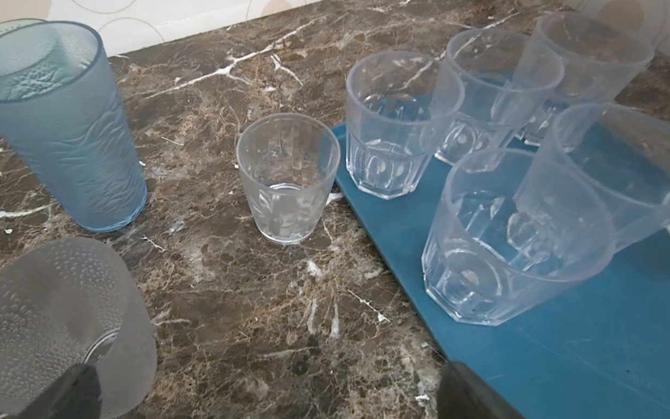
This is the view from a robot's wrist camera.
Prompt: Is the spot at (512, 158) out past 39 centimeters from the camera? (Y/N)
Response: N

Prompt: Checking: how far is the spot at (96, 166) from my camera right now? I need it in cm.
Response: 22.4

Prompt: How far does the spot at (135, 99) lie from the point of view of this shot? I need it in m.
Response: 0.373

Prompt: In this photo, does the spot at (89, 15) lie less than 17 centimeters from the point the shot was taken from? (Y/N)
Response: N

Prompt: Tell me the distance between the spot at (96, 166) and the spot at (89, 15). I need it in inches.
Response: 11.4

